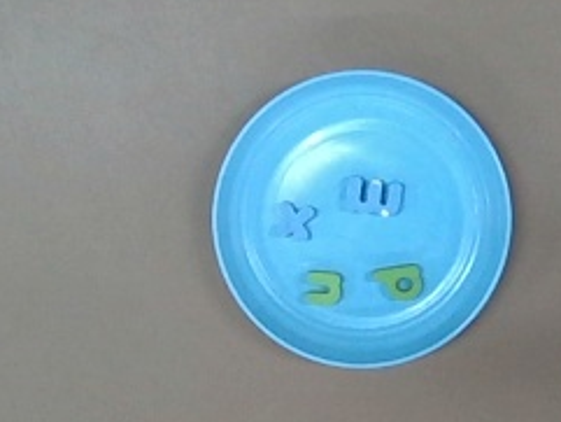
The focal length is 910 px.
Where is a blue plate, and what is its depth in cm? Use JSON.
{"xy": [359, 201], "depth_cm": 61.8}
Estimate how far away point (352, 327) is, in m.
0.626
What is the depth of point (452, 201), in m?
0.620
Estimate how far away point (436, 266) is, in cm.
62.5
